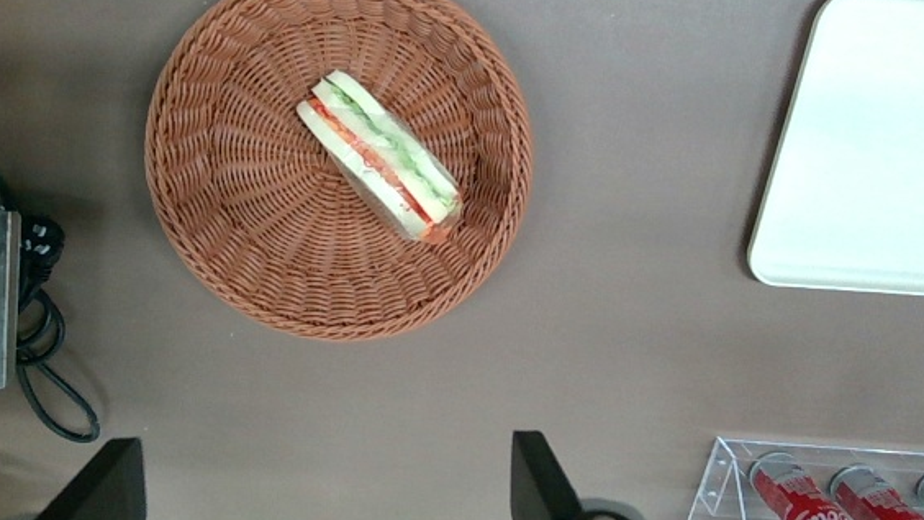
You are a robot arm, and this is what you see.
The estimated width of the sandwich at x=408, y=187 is 54 mm.
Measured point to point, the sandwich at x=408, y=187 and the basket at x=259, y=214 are 162 mm apart.
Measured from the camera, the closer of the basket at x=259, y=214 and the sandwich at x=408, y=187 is the sandwich.
